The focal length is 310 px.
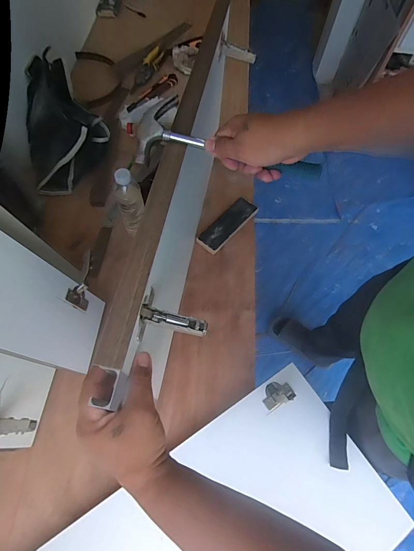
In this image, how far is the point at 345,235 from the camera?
155.2cm

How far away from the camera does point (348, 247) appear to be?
4.997 feet

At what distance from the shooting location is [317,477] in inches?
20.77

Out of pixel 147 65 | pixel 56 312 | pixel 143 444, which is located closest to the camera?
pixel 143 444

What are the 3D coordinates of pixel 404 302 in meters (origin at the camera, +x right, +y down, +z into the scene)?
(0.195, 0.027, 0.304)

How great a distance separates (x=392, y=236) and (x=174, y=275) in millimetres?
1318

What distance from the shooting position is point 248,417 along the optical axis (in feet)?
1.858

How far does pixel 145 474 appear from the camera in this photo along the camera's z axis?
0.279 meters

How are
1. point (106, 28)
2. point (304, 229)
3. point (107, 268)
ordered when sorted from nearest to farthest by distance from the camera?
point (107, 268), point (106, 28), point (304, 229)

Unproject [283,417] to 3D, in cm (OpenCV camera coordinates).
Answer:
(14.3, 26.5, 57.5)

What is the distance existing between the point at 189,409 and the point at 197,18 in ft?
4.599

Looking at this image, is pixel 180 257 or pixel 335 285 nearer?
pixel 180 257

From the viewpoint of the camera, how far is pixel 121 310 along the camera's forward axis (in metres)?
0.311

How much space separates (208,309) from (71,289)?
0.281 m

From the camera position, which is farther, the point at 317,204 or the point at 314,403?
the point at 317,204

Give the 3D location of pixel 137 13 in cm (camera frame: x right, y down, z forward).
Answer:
(-27.9, -105.8, 124.2)

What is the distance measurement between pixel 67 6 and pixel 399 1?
4.254 ft

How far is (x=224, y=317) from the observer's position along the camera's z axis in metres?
0.673

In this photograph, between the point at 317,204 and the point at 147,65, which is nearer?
the point at 147,65

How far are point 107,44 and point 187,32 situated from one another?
1.049ft

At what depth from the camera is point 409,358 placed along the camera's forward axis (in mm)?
278

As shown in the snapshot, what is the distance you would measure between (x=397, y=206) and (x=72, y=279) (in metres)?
1.656

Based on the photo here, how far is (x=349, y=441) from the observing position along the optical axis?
56.2 cm
